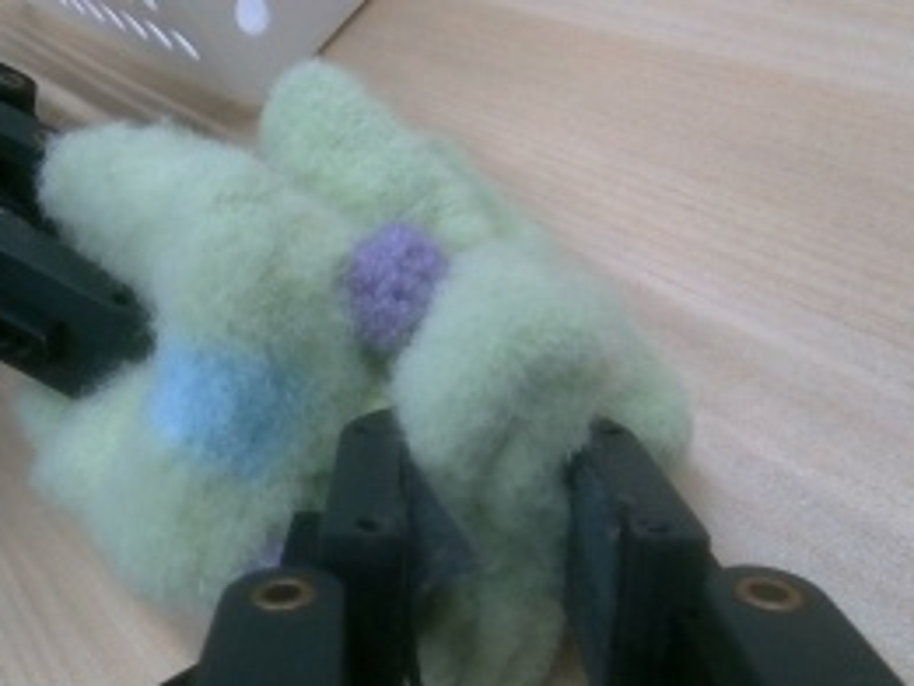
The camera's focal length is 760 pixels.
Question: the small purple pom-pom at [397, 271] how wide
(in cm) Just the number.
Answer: 1.1

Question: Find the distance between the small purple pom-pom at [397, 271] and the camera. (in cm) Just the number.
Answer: 9.8

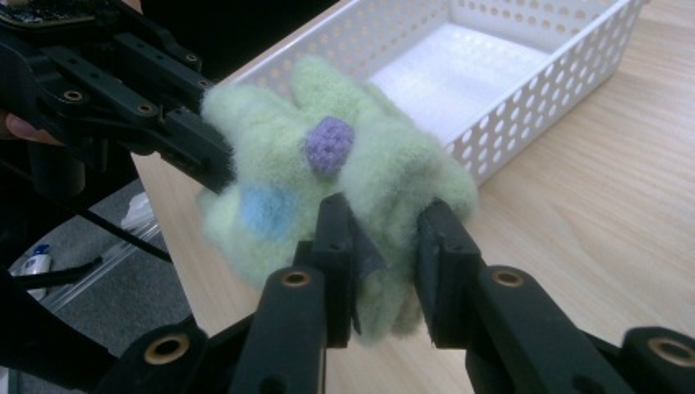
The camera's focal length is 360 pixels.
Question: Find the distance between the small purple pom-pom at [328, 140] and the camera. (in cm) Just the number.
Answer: 9.9

